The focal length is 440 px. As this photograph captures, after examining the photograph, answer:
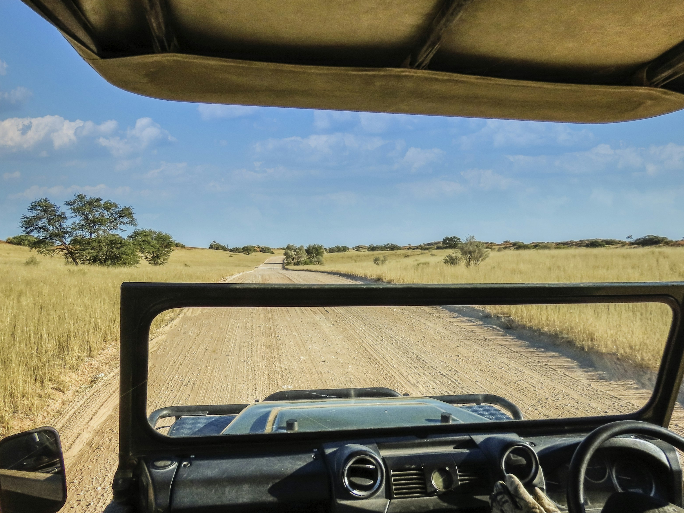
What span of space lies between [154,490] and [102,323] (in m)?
7.15

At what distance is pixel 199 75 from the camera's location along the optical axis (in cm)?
174

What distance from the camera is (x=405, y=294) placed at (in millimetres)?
1477

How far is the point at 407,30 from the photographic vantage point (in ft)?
5.29

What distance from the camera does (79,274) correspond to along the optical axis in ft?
60.8

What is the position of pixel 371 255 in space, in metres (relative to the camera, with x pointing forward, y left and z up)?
(53.92, -3.56, 0.14)

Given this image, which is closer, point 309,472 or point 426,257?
point 309,472

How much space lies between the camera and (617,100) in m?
2.05

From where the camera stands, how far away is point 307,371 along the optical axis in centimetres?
252

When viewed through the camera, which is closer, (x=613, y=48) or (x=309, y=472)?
(x=309, y=472)

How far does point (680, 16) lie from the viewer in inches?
61.2

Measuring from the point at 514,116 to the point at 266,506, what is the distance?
6.46 feet

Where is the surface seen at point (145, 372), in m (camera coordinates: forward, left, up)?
(1.37, 0.61, -0.35)

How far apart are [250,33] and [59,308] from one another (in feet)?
27.4

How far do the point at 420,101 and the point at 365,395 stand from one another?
1374mm

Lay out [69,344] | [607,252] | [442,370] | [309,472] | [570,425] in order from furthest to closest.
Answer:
[607,252] > [69,344] > [442,370] > [570,425] > [309,472]

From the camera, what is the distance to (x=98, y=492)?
319 cm

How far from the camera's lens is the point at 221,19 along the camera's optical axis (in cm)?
154

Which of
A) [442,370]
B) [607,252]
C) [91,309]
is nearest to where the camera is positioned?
[442,370]

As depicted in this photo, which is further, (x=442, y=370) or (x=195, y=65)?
(x=442, y=370)

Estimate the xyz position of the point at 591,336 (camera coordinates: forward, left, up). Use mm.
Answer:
(2077, -1142, -365)

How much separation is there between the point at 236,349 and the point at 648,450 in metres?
2.78

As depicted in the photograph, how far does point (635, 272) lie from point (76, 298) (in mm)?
15921
